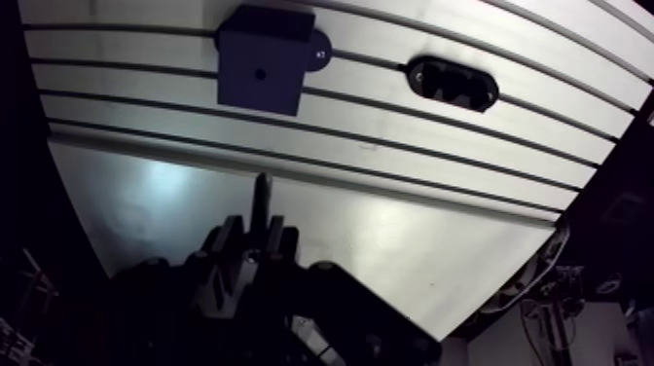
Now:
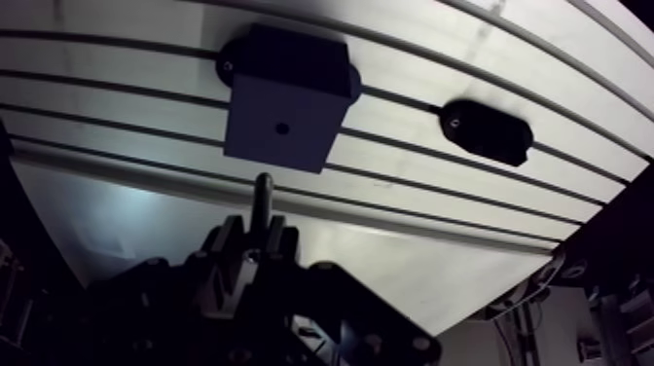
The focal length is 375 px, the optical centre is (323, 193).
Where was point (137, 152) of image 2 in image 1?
[156, 126]
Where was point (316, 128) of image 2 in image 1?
[286, 72]
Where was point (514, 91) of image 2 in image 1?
[470, 45]
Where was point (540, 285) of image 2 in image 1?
[548, 262]
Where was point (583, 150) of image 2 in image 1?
[557, 102]
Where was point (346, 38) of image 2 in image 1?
[315, 10]
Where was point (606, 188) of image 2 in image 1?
[596, 147]
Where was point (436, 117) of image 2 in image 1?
[403, 74]
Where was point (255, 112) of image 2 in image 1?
[238, 61]
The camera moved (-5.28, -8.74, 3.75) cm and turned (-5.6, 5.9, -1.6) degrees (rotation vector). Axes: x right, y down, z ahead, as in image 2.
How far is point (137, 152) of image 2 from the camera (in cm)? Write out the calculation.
Match in image 1: (156, 126)
Lens distortion: too large to triangulate
Estimated depth ~ 36.2 cm
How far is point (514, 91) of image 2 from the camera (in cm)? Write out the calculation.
Match in image 1: (470, 45)
Lens distortion: too large to triangulate
Estimated depth ~ 29.7 cm
